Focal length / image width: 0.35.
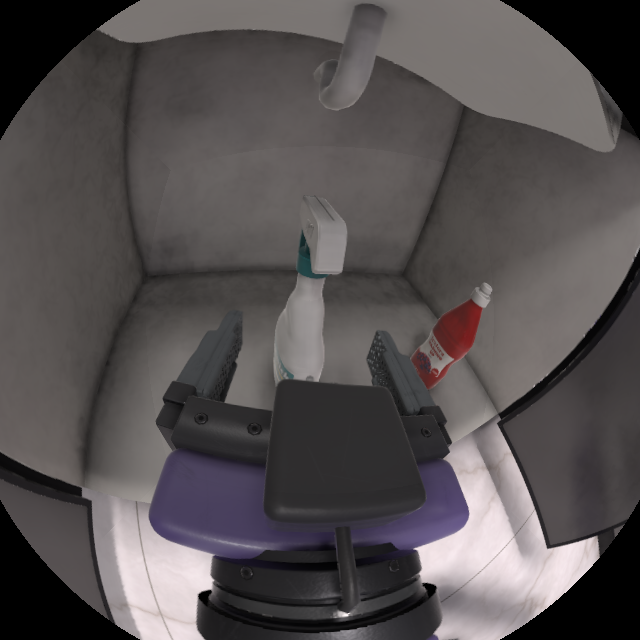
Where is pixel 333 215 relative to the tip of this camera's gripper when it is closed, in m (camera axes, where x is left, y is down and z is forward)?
(-0.019, -0.097, 0.007)

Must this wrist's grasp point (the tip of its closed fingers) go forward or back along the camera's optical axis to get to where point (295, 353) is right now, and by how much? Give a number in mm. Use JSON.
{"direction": "forward", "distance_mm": 79}

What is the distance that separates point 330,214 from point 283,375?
7.52 inches

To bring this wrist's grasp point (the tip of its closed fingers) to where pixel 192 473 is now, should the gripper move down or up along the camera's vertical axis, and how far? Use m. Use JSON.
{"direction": "down", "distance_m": 0.028}

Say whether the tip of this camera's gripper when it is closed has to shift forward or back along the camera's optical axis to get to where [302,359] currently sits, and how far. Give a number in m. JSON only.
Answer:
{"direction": "forward", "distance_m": 0.080}

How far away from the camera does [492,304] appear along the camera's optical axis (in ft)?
1.27

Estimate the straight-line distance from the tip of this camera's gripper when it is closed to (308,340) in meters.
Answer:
0.07

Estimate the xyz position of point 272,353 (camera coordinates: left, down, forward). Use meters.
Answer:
(0.084, 0.059, 0.382)

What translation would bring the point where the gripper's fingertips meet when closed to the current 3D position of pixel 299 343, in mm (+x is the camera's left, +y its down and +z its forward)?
(13, 12, 75)

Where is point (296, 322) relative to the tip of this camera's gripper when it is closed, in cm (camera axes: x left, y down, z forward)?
(1.6, -1.0, 6.9)

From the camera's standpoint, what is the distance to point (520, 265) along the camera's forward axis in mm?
307

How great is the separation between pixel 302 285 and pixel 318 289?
0.053 feet

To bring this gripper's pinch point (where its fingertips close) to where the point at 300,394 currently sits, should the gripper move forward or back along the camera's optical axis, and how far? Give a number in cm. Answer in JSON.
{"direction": "back", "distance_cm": 10.7}

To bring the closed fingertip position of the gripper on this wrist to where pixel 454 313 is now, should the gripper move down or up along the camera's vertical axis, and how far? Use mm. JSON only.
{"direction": "up", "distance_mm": 23}

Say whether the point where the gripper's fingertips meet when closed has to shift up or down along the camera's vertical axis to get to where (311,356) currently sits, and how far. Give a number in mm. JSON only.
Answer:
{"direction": "down", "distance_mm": 27}

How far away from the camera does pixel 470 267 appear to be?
1.435 ft

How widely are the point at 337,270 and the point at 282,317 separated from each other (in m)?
0.12

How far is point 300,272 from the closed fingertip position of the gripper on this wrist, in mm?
70

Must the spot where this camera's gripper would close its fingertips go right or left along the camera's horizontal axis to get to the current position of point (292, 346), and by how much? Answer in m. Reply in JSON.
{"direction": "left", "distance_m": 0.022}

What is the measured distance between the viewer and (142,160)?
26.9cm
